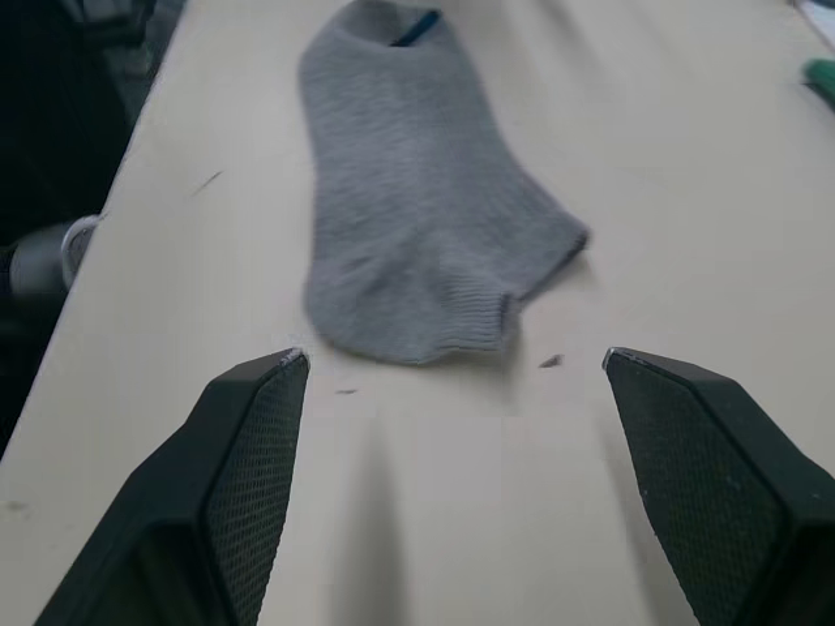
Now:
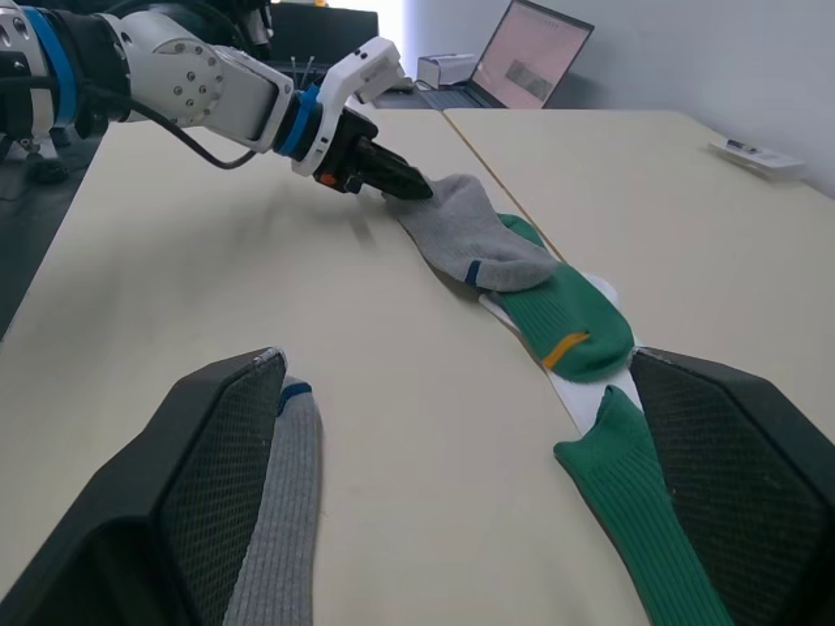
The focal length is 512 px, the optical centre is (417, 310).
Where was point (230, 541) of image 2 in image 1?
on the gripper
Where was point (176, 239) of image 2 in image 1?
out of view
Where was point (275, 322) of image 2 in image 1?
out of view
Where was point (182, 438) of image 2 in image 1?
on the gripper
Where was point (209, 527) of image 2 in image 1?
on the gripper
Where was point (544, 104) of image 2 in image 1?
out of view
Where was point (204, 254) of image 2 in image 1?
out of view
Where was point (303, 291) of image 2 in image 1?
out of view
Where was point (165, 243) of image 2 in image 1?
out of view
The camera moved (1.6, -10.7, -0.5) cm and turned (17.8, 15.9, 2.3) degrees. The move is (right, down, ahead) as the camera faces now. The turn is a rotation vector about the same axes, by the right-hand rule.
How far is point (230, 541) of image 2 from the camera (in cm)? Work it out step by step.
Match in image 1: it moves with the camera, so can't triangulate
Depth ~ 7.2 cm
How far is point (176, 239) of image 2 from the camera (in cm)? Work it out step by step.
Match in image 1: out of view, so can't triangulate
Depth ~ 41.0 cm
